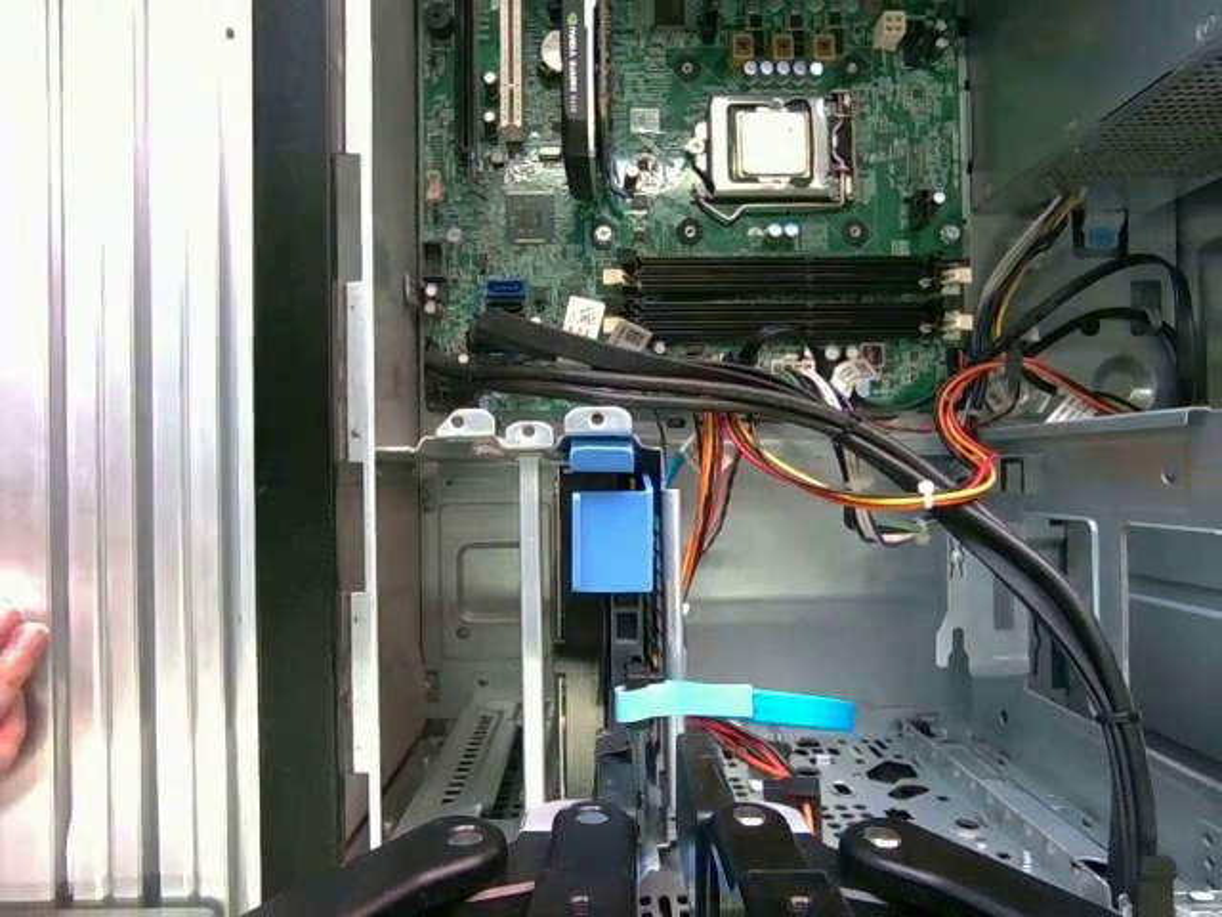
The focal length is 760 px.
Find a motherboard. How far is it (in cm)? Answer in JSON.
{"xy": [680, 176], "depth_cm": 34.0}
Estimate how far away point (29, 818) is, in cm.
34.7
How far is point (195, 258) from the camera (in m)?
0.349
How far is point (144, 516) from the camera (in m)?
0.347
